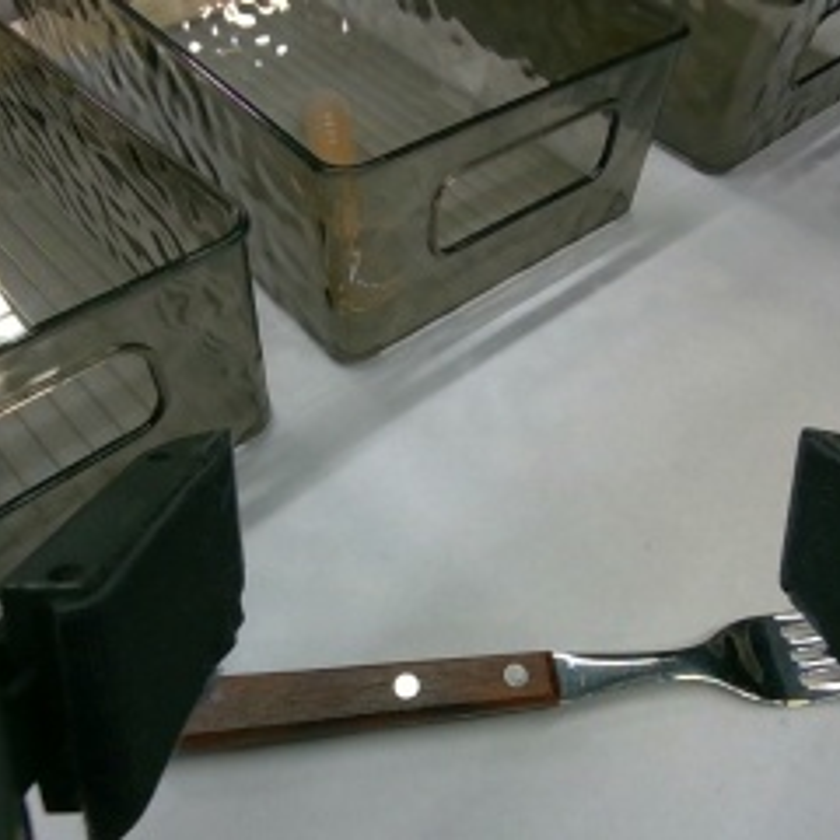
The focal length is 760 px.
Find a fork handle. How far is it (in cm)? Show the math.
Pixel: (260, 708)
Opposite edges: (365, 666), (372, 728)
Size in pixels = √((372 − 365)² + (728 − 666)²) = 62 px
Actual size ≈ 1.4 cm
Distance = focal length × actual size / size in pixels = 760 × 1.4 / 62 = 17.2 cm
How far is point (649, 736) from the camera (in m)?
0.187
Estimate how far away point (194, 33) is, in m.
0.387
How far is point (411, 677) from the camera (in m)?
0.184
